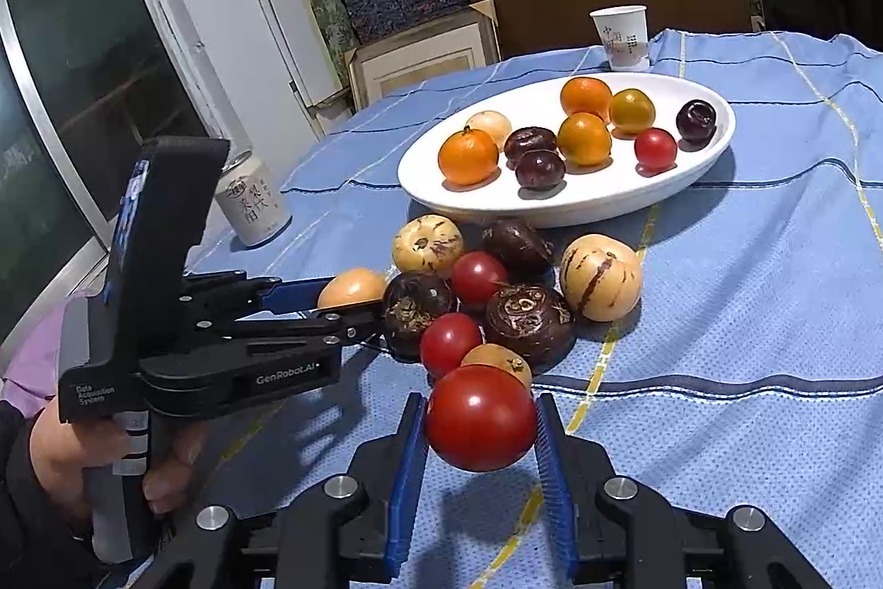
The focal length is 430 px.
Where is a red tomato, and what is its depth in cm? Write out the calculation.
Position in the image: (480, 417)
Edge pixels: (425, 419), (536, 419)
Apparent span = 536 - 425 = 111 px
Real span ≈ 2.9 cm
Distance from the camera = focal length × real span / apparent span = 430 × 2.9 / 111 = 11.2 cm
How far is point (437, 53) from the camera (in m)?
1.34
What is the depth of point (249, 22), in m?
1.15
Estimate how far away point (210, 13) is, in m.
1.01
